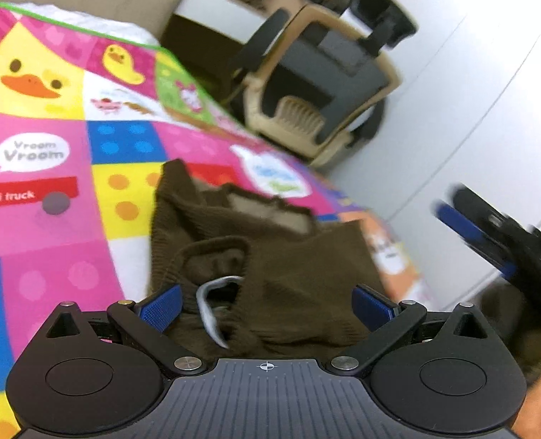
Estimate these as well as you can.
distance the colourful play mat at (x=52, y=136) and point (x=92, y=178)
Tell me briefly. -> Around 0.086 metres.
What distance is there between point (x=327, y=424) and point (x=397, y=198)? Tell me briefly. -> Just about 0.913 metres.
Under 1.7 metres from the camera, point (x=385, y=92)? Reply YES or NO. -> YES
